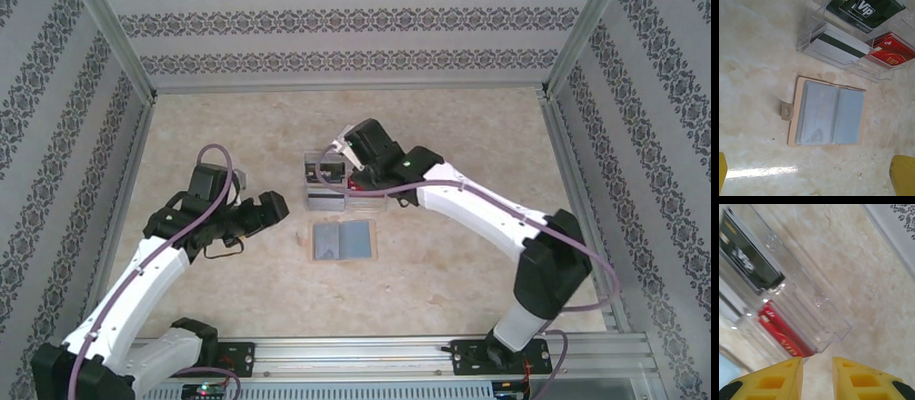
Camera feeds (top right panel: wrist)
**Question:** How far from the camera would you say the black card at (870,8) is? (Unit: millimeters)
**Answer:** Roughly 227 mm.

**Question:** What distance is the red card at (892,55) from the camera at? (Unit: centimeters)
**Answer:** Around 30.2 cm.

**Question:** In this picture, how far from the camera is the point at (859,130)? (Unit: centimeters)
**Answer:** Estimated at 34.5 cm.

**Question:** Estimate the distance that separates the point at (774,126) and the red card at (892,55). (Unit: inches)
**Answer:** They're about 8.9 in apart.

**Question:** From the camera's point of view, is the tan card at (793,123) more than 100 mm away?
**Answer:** Yes

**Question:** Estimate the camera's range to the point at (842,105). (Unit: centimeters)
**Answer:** That's 30.4 cm.

